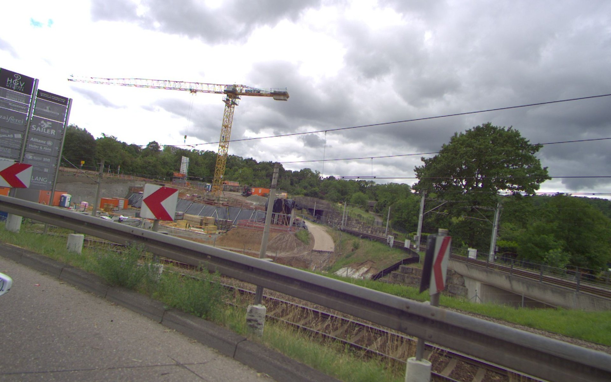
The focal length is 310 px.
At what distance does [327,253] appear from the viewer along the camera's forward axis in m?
45.6

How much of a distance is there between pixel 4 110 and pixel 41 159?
1381 millimetres

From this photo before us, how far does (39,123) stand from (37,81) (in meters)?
0.94

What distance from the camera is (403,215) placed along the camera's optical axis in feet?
261

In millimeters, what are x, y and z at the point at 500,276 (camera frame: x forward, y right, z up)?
(23430, 14406, -5506)

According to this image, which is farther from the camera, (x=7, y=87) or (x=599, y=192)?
(x=599, y=192)

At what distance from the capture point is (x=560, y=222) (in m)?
49.0

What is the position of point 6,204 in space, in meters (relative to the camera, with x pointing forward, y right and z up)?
(30.78, -29.43, -0.45)

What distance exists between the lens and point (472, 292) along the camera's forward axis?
2716cm

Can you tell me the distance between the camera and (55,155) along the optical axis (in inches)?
307

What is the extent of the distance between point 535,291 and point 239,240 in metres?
35.9

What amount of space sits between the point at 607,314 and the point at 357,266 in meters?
22.6

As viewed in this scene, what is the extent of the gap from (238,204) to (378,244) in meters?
45.5

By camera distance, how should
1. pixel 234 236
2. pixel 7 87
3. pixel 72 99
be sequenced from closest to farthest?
pixel 7 87 → pixel 72 99 → pixel 234 236

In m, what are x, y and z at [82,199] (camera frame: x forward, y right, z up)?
(68.11, -48.58, 0.02)

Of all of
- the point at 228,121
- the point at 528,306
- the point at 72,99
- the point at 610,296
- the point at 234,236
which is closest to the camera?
the point at 72,99

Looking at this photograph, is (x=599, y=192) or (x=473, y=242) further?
(x=473, y=242)

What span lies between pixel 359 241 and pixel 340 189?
101 ft

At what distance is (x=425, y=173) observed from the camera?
173 feet

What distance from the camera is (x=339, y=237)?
55243mm

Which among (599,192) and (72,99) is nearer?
(72,99)

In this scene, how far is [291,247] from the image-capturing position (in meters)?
45.9

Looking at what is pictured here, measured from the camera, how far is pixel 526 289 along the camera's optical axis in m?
21.2
